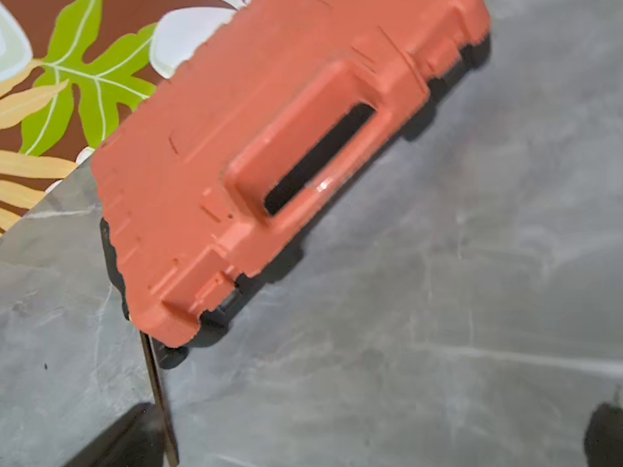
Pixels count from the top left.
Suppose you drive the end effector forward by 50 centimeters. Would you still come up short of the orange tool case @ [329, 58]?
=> No.
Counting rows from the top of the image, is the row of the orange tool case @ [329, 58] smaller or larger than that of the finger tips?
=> Smaller.
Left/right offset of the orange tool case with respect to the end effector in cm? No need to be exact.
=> Left by 3 centimeters.
